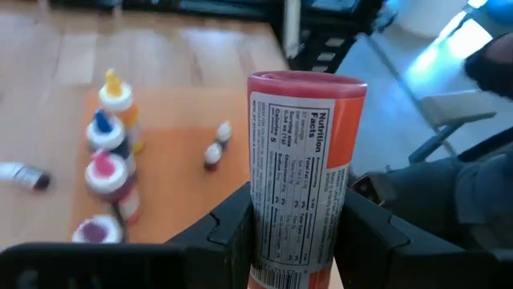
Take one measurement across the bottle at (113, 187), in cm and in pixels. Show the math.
Actual span ≈ 2.9 cm
Opposite edges: (102, 199), (128, 174)
Apparent span = √((128 − 102)² + (199 − 174)²) = 36 px
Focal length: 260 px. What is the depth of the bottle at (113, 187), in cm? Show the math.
Distance = focal length × actual span ÷ apparent span = 260 × 2.9 ÷ 36 = 20.9 cm
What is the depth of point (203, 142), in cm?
36.4
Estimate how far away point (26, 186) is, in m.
0.272
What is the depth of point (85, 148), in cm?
31.1
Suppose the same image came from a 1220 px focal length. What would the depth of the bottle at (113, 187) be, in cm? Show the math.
Distance = focal length × actual span ÷ apparent span = 1220 × 2.9 ÷ 36 = 98.3 cm
